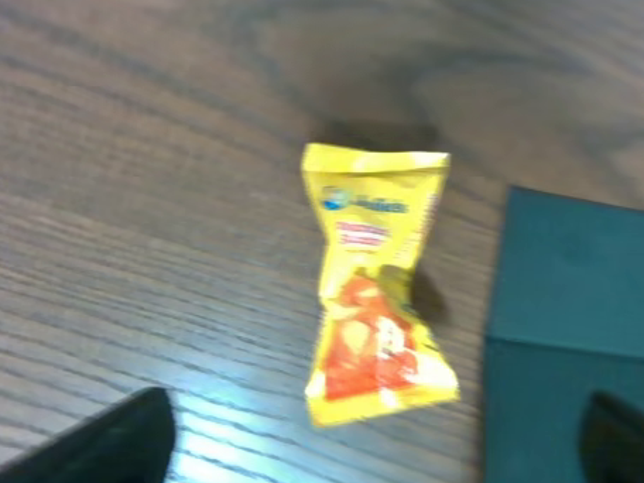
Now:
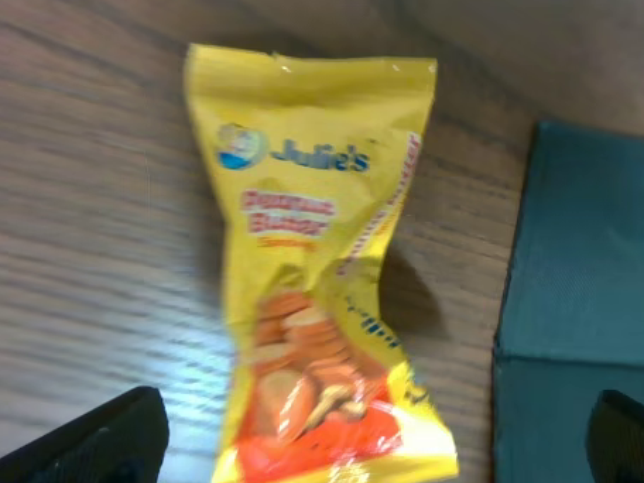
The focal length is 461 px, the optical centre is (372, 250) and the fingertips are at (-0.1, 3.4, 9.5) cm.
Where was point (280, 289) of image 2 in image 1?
[355, 277]
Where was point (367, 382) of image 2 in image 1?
[401, 334]
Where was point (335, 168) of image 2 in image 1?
[388, 211]
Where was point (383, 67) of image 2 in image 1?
[417, 157]
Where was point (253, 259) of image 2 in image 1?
[340, 260]
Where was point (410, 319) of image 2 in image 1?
[428, 312]
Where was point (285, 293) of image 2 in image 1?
[358, 278]
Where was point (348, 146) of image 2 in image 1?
[395, 199]
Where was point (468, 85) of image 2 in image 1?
[467, 166]
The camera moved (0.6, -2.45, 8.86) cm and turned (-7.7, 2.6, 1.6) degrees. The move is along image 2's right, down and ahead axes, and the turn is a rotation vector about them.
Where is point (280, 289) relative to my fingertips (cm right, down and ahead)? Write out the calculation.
Same point in image 1: (355, 277)
Lens distortion: small
With the camera's turn undone = (355, 277) rotated by (7.7, -2.6, -1.6) degrees = (334, 216)
Disparity in y = 216 - 289 = -73 px
Pixels from centre = 216 - 250 = -34 px
Depth = (focal length * move down - pixels from centre * move ahead) / disparity = (461 * (-2.45) - (-34) * 8.86) / (-73) = (-1129.45 - (-301.24)) / (-73) = -828.21 / (-73) = 11.3 cm
Right of the camera = (x - centre x) * depth / focal length = (280 - 372) * 11.3 / 461 = -2.3 cm
Down from the camera = (y - centre y) * depth / focal length = (289 - 250) * 11.3 / 461 = 1.0 cm
From the fingertips = (right, down, depth) - fingertips = (-2.3, 1.0, 11.3) - (-0.1, 3.4, 9.5) = (-2.2, -2.4, 1.8) cm
If I closed now, would that point be between the fingertips? no
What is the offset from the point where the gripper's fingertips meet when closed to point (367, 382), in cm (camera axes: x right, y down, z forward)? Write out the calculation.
Same point in image 1: (401, 334)
Lens distortion: small
With the camera's turn undone = (401, 334) rotated by (7.7, -2.6, -1.6) degrees = (381, 271)
Disparity in y = 271 - 382 = -111 px
Pixels from centre = 271 - 250 = 21 px
Depth = (focal length * move down - pixels from centre * move ahead) / disparity = (461 * (-2.45) - 21 * 8.86) / (-111) = (-1129.45 - 186.06) / (-111) = -1315.51 / (-111) = 11.9 cm
Right of the camera = (x - centre x) * depth / focal length = (367 - 372) * 11.9 / 461 = -0.1 cm
Down from the camera = (y - centre y) * depth / focal length = (382 - 250) * 11.9 / 461 = 3.4 cm
From the fingertips = (right, down, depth) - fingertips = (-0.1, 3.4, 11.9) - (-0.1, 3.4, 9.5) = (0.0, 0.0, 2.4) cm
If I closed now, would that point be between the fingertips? no
